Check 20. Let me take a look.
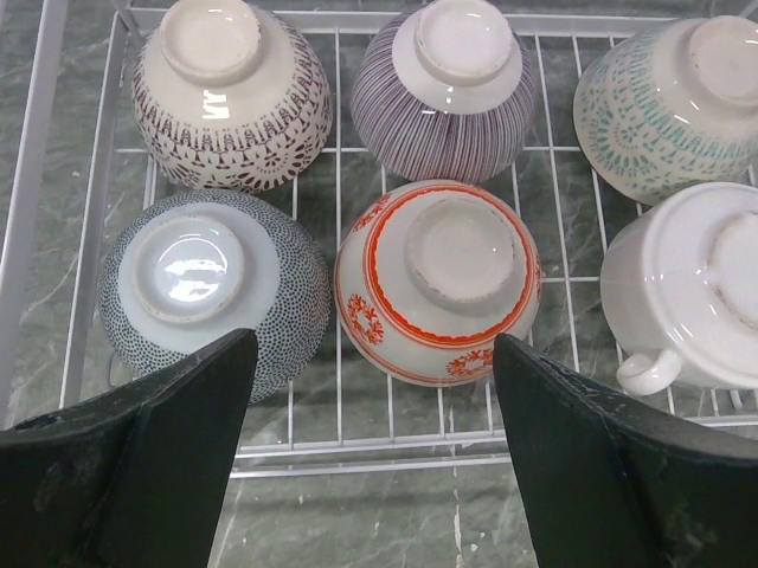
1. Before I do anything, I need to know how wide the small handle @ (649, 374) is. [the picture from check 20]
1.8 centimetres
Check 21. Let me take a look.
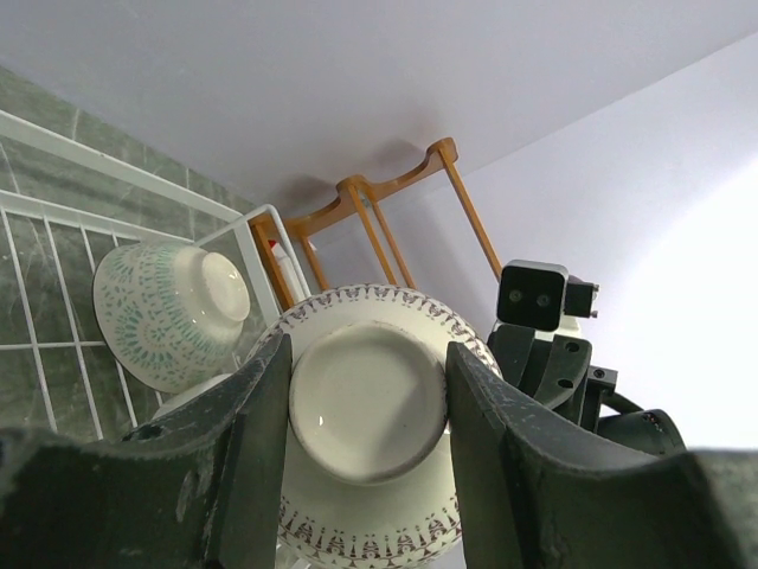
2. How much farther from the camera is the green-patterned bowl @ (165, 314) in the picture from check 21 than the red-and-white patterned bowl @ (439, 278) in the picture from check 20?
9.4 centimetres
